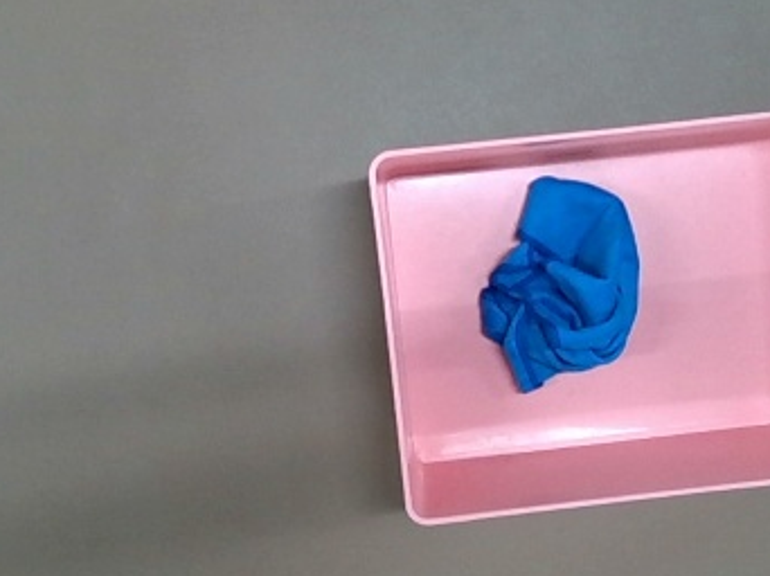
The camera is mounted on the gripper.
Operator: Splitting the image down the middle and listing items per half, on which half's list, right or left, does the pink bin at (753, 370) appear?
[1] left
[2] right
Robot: 2
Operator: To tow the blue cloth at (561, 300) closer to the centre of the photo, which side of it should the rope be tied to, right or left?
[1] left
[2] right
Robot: 1
